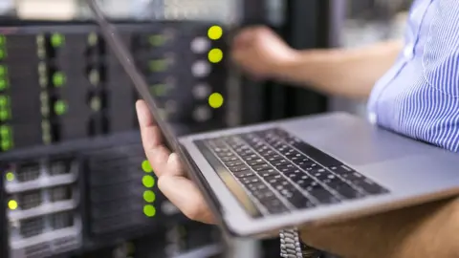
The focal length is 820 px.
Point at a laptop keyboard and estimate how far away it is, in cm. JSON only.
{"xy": [289, 172], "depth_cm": 72.8}
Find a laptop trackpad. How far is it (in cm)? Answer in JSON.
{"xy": [359, 143], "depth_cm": 82.8}
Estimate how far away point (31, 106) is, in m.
0.960
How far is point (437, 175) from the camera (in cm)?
71.6
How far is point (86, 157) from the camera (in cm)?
99.5
